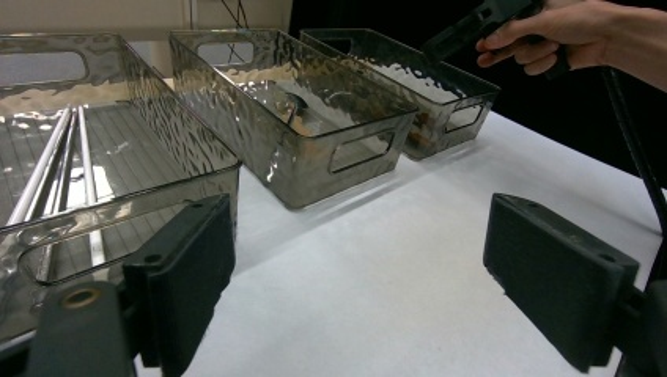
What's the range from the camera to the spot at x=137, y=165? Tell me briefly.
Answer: From the lens, the spot at x=137, y=165 is about 30.8 cm away.
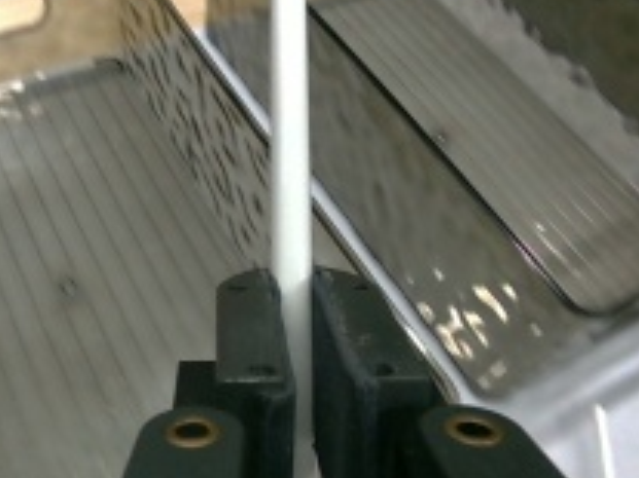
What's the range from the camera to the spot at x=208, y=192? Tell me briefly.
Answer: From the lens, the spot at x=208, y=192 is about 30.4 cm away.
